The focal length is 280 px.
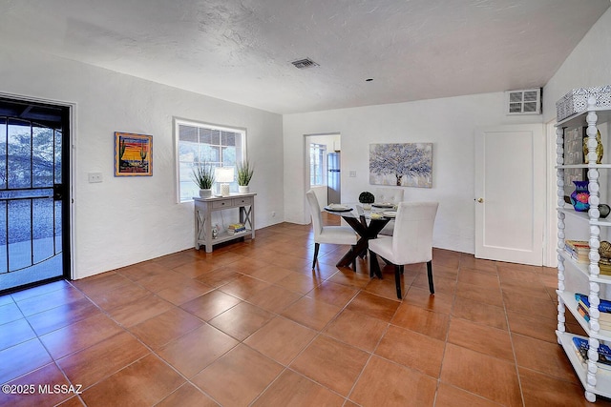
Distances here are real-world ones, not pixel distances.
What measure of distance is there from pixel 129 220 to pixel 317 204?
2464 millimetres

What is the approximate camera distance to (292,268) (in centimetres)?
352

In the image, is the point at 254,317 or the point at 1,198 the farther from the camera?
the point at 1,198

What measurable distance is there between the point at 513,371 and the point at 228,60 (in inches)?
140

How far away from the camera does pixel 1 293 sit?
2.77 metres

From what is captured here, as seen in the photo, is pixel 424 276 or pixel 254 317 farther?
pixel 424 276

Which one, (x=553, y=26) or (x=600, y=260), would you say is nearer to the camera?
(x=600, y=260)

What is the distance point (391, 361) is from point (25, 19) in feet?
12.2

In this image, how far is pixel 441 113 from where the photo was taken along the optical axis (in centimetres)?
435

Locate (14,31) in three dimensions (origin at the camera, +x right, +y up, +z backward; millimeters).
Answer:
(-2473, 1462, -2340)

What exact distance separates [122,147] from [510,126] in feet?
16.5

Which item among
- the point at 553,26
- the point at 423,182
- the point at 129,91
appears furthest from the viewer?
the point at 423,182

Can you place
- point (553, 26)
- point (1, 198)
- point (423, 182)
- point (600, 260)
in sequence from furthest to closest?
point (423, 182) > point (1, 198) > point (553, 26) > point (600, 260)

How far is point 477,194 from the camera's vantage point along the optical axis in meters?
3.91

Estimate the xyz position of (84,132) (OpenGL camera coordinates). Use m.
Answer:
(-2.52, 0.82, -3.14)

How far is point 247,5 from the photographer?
192cm

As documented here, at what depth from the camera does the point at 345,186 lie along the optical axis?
5.38 m

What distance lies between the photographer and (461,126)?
13.8 ft

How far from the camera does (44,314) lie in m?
2.43

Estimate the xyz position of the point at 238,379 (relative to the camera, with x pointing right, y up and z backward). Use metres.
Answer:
(-0.41, -1.08, -1.67)

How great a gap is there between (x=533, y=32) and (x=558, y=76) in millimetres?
1194

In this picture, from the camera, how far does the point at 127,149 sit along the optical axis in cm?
352

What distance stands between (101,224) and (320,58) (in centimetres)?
319
